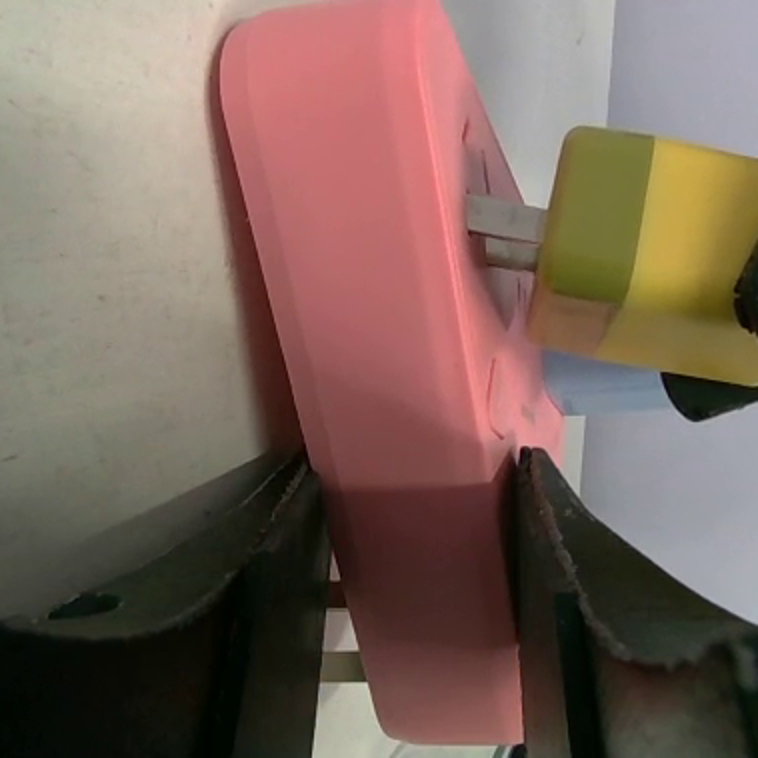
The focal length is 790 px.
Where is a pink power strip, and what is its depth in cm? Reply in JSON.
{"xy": [361, 129], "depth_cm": 10.6}
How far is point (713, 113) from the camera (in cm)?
56.8
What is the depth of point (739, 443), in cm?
60.4
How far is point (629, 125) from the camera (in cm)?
58.6
